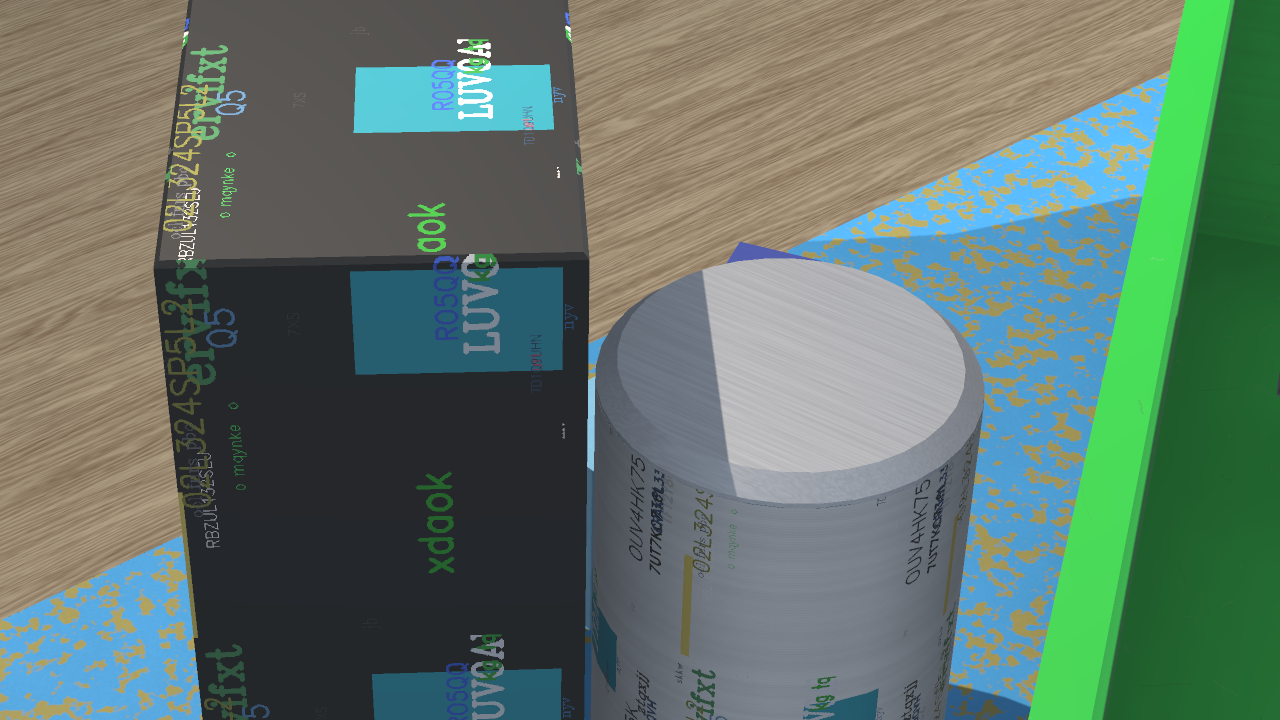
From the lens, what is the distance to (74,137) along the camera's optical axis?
1.975 meters

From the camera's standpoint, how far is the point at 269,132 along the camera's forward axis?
0.398 meters

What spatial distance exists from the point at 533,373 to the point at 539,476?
0.063 ft

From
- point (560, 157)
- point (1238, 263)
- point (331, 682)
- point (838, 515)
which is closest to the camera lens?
point (560, 157)

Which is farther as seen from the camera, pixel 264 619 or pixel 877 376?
pixel 877 376

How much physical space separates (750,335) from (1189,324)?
22.1cm

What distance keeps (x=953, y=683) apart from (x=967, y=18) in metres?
1.575

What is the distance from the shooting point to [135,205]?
190.9 centimetres

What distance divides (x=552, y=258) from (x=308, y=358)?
1.49 inches

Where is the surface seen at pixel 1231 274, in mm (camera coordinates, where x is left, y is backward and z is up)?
(-157, -726, 23)

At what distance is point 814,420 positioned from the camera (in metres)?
0.504

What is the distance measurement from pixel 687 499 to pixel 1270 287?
27.7 centimetres

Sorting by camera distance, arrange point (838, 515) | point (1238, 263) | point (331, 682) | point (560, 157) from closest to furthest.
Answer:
point (560, 157) < point (331, 682) < point (838, 515) < point (1238, 263)

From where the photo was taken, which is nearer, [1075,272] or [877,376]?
[877,376]

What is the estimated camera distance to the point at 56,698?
1.958 feet

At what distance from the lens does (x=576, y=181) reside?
1.279ft

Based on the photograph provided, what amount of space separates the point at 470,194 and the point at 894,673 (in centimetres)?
17.8

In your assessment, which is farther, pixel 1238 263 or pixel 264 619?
pixel 1238 263

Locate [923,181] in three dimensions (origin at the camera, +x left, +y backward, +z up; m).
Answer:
(-0.202, -1.953, 0.127)

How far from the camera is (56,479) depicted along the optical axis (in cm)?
167.6

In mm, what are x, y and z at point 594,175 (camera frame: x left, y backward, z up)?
(32, -1950, 132)

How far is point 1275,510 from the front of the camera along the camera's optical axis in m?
0.650

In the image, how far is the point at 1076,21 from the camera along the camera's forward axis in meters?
2.133
